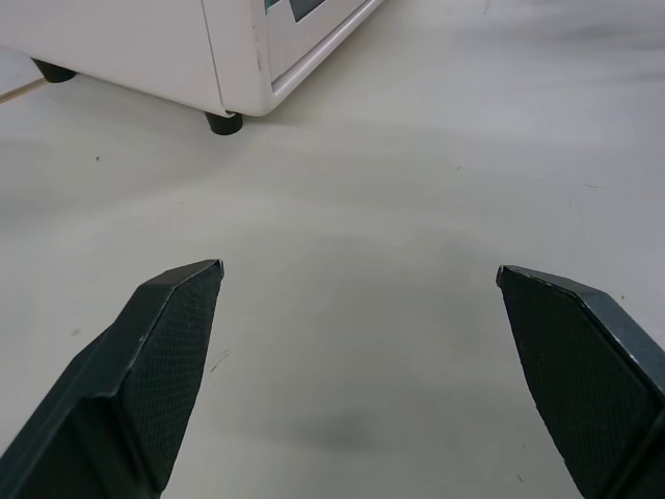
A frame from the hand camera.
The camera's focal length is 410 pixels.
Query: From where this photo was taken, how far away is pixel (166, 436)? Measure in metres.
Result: 0.068 metres
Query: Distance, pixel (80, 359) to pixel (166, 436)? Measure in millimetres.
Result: 19 millimetres
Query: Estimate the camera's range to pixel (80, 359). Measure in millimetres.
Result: 61 millimetres
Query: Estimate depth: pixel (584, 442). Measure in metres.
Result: 0.068 metres
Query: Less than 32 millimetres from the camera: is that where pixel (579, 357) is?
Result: No
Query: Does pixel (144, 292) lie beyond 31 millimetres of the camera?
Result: Yes
